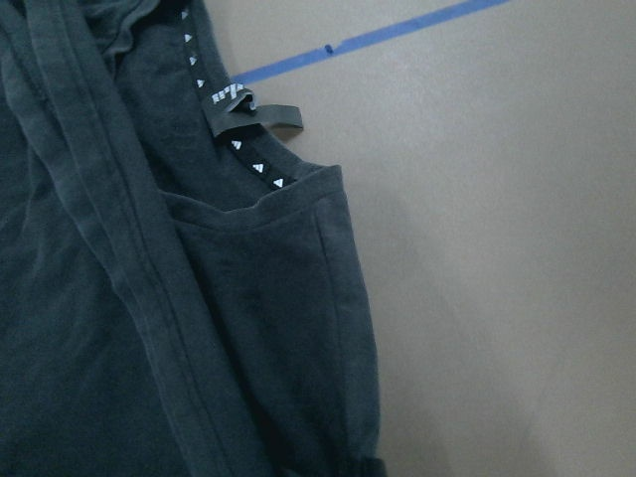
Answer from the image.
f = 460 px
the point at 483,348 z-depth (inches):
8.3
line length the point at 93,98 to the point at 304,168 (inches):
4.9
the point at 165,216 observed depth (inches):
9.0
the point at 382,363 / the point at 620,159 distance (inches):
6.4
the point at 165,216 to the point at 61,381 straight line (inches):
3.7
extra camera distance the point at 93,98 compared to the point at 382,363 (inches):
1.7
